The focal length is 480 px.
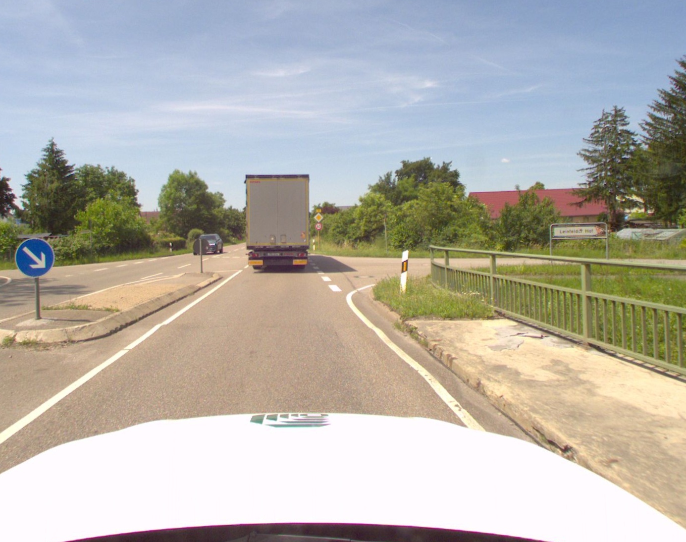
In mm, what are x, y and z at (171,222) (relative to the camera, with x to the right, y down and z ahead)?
(-25841, -7041, 68432)

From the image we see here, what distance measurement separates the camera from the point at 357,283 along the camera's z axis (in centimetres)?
1525

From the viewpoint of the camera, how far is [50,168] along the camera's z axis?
59.1 m

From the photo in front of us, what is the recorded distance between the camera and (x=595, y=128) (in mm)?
83559

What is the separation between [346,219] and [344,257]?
14713mm

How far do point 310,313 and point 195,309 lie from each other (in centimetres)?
238

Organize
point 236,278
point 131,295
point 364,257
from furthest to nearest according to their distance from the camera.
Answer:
point 364,257 > point 236,278 > point 131,295

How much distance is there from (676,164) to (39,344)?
72.6m

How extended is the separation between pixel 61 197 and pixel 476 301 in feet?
214

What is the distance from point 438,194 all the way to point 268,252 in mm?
18227

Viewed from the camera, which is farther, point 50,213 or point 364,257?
point 50,213

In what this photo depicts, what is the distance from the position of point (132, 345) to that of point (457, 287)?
601 centimetres

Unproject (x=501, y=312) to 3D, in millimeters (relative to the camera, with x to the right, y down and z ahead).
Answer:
(2193, 558, 7302)

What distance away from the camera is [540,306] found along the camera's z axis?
6731 mm

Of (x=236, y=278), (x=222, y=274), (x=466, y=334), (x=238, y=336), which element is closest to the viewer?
(x=466, y=334)

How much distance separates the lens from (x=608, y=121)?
8326 cm

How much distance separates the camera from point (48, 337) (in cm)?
649

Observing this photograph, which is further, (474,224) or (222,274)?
(474,224)

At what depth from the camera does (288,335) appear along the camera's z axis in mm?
7275

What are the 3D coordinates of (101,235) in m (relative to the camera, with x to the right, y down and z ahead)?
(-18.08, -2.57, 33.56)

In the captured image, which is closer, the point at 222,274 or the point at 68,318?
the point at 68,318

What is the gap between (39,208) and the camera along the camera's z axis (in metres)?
59.1

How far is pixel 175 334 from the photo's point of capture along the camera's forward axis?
7.19 m
